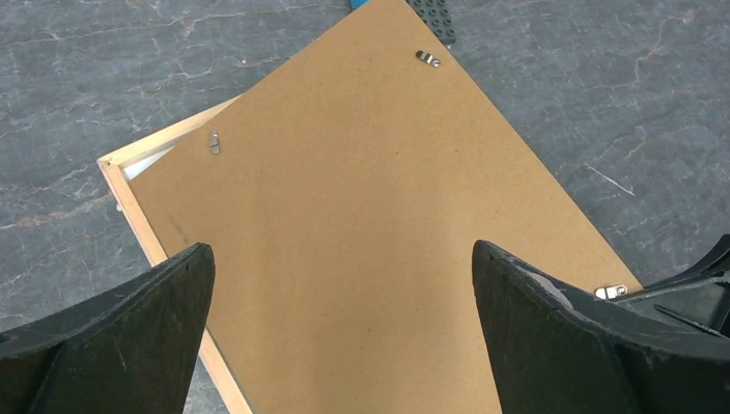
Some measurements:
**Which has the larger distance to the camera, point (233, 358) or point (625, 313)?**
Point (233, 358)

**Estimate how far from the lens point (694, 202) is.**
55.7 cm

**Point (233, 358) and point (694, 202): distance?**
55.9 cm

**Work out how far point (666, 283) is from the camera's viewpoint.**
33.5 cm

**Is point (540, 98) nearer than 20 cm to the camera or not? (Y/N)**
N

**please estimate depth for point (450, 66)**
37.5 cm

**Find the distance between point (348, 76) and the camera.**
39.2 cm

